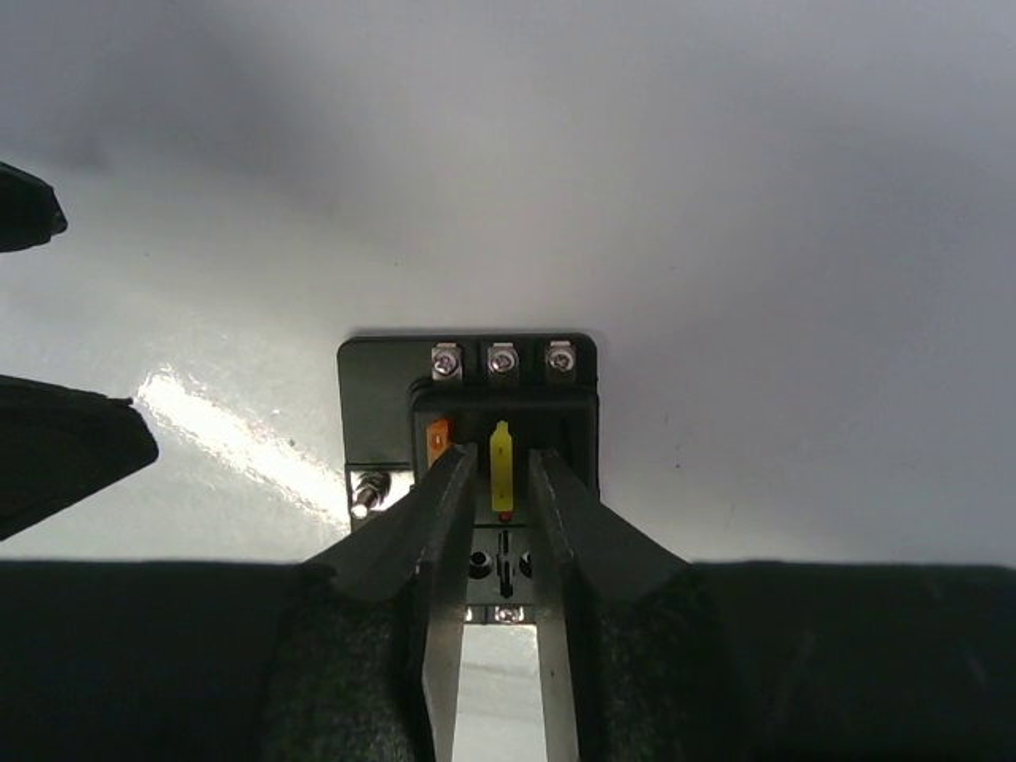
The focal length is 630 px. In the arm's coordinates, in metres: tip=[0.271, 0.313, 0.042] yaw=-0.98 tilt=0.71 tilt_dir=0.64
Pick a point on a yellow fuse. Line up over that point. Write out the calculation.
Yellow fuse: pixel (502, 484)
Where the gripper would land: (491, 451)
Gap right in the picture ≈ 0.002 m
Gap up in the picture ≈ -0.009 m
Picture right, in the arm's axes = (cos(yaw), sin(yaw)) = (cos(-0.98), sin(-0.98)) = (0.557, -0.830)
Picture up, in the arm's axes = (-sin(yaw), cos(yaw)) = (0.830, 0.557)
Move = gap right · picture right + gap up · picture up = 0.002 · (0.557, -0.830) + (-0.009) · (0.830, 0.557) = (-0.006, -0.007) m
New position = tip + move = (0.271, 0.313) + (-0.006, -0.007) = (0.265, 0.306) m
Distance to move = √((-0.006)² + (-0.007)²) = 0.009 m
Lined up before the move (within 0.02 m)? 0.009 < 0.02, so yes
